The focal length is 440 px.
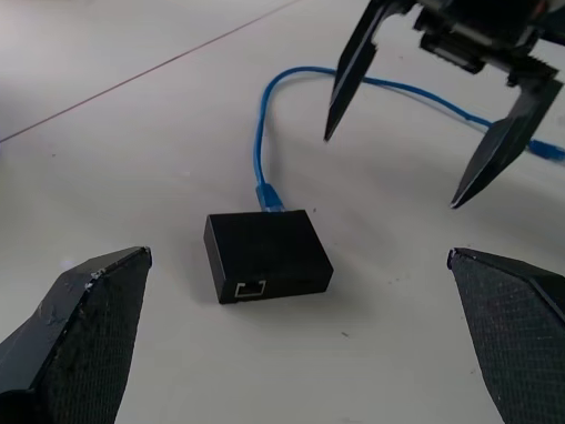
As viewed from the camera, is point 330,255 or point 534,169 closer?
point 330,255

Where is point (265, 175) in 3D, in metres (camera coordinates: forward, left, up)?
(0.257, 0.010, 0.021)

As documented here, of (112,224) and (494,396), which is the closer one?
(494,396)

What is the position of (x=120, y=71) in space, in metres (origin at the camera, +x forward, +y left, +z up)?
(0.313, 0.117, 0.102)

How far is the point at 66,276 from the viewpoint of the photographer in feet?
0.24

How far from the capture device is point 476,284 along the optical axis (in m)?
0.09

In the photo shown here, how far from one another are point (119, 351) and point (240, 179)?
0.581 feet

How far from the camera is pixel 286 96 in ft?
1.09

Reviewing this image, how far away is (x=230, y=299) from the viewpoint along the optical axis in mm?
186

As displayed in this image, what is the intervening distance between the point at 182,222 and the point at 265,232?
45mm

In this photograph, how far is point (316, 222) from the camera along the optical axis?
0.24 meters

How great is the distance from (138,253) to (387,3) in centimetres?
17.8

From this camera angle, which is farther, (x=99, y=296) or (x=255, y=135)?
(x=255, y=135)

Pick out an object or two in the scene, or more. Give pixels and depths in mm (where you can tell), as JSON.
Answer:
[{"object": "black box", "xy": [269, 254], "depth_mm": 191}, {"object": "blue cable", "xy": [258, 144]}]

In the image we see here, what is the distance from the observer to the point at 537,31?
193mm

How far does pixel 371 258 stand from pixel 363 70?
9.6cm

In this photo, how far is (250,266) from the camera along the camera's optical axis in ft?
0.60

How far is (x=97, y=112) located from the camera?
0.27 m
